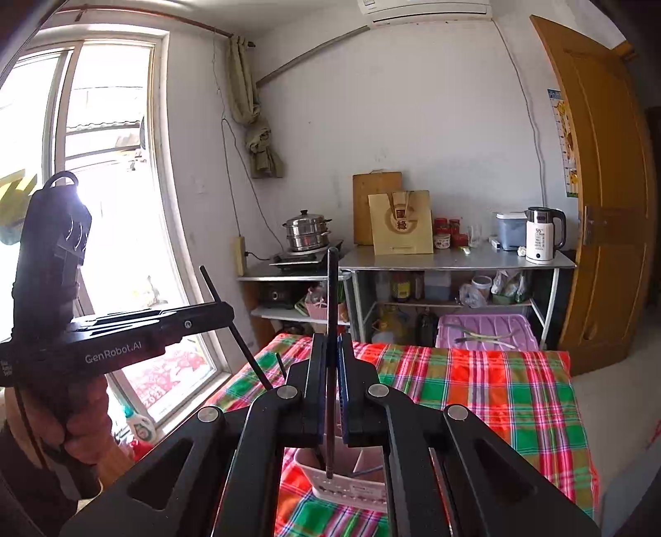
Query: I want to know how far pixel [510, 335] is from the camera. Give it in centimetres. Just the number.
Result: 100.7
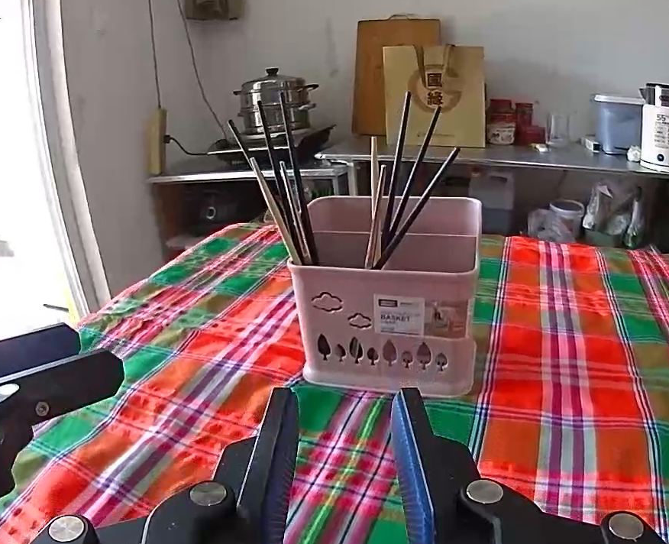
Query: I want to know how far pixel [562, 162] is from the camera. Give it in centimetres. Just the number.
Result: 114.2
